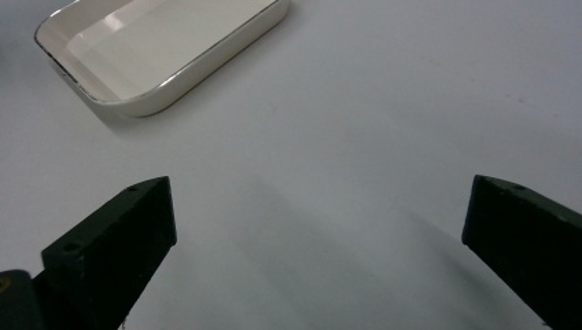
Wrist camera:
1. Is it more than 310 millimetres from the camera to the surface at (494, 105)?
no
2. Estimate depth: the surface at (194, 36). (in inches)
8.0 inches
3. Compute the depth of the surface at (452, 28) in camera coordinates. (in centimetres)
17.1 centimetres
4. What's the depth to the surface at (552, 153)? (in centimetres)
12.0 centimetres
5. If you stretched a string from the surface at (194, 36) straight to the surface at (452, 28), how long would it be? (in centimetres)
16.3 centimetres
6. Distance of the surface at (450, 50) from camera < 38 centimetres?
yes
